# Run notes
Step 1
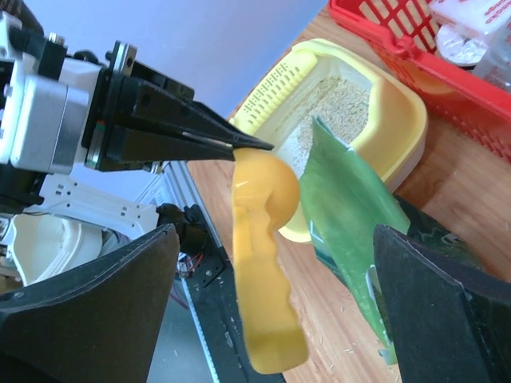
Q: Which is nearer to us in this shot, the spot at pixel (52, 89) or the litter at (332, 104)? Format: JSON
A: {"result": "spot at pixel (52, 89)"}
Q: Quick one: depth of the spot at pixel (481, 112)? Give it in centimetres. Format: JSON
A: {"result_cm": 31.7}
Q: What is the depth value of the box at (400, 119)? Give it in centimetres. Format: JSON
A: {"result_cm": 42.3}
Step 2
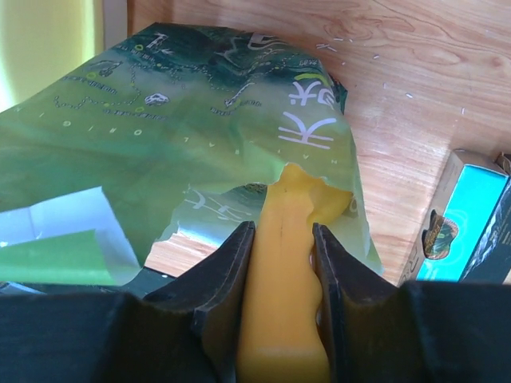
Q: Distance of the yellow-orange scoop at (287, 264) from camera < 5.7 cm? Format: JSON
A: {"result": false}
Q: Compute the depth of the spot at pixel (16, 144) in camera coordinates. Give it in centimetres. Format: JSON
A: {"result_cm": 19.9}
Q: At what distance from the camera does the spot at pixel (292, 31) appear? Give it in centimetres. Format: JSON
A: {"result_cm": 33.3}
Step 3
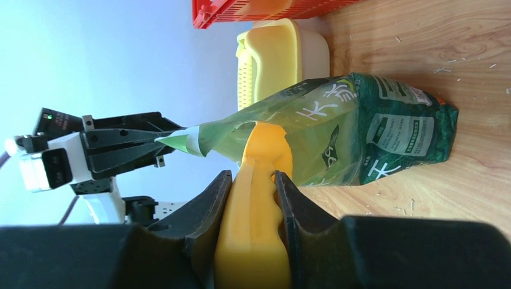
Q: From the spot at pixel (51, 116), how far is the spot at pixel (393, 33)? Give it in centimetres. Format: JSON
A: {"result_cm": 47.9}
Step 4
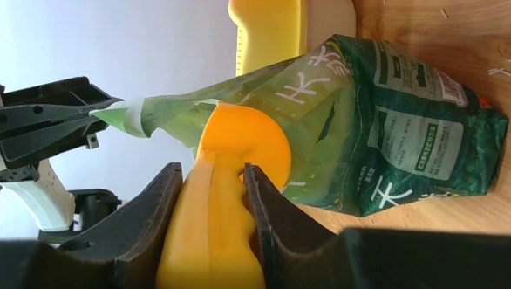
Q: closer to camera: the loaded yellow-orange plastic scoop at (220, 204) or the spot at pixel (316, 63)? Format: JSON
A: {"result": "loaded yellow-orange plastic scoop at (220, 204)"}
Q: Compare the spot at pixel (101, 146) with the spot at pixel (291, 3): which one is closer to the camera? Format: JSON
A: {"result": "spot at pixel (291, 3)"}
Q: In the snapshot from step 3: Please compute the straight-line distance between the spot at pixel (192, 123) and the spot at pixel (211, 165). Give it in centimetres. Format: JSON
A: {"result_cm": 18.9}
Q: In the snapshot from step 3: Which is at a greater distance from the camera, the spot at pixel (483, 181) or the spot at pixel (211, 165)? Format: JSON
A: {"result": "spot at pixel (211, 165)"}
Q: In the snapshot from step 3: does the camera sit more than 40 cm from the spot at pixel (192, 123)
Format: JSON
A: {"result": true}
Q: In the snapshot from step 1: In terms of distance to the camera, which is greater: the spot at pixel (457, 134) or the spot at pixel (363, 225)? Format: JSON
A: {"result": "spot at pixel (457, 134)"}
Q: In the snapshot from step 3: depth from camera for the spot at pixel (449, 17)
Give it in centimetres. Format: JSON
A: {"result_cm": 28.5}
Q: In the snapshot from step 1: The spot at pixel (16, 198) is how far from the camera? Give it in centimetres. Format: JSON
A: {"result_cm": 47.4}
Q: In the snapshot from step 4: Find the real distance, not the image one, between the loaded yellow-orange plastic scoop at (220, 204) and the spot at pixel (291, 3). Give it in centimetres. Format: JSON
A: {"result_cm": 39.6}
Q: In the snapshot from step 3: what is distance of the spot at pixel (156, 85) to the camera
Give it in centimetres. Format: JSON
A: {"result_cm": 88.7}
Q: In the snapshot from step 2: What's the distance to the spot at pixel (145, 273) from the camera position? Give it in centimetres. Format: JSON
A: {"result_cm": 51.0}
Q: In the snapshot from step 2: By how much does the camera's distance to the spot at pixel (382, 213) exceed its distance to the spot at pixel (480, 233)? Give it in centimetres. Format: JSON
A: {"result_cm": 7.1}
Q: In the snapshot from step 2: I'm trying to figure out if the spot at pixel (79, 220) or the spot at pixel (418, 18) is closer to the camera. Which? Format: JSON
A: {"result": "spot at pixel (79, 220)"}
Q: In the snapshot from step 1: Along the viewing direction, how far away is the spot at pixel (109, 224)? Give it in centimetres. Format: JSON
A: {"result_cm": 58.5}
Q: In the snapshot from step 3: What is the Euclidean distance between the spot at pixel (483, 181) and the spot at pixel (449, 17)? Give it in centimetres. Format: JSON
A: {"result_cm": 18.2}
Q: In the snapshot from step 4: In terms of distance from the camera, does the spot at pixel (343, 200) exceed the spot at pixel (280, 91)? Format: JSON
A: {"result": true}
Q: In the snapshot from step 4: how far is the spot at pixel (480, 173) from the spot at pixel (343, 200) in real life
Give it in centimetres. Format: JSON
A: {"result_cm": 10.0}
